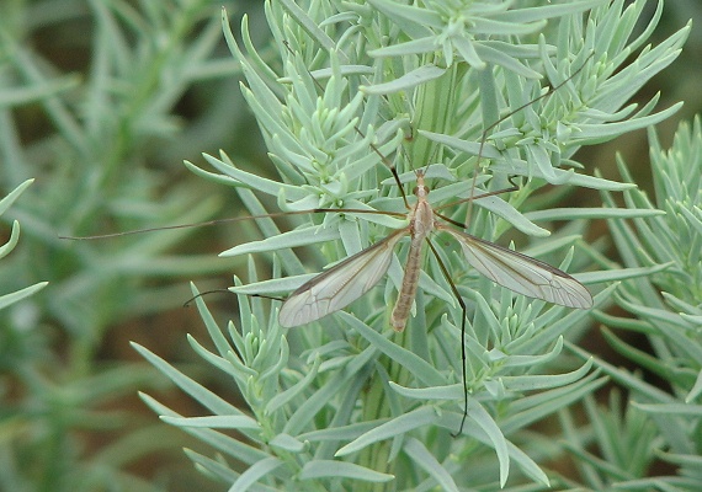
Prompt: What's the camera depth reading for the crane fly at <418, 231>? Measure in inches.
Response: Approximately 6.9 in

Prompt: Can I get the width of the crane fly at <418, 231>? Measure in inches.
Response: Approximately 1.2 in

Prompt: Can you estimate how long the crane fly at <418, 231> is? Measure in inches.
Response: Approximately 2.4 in

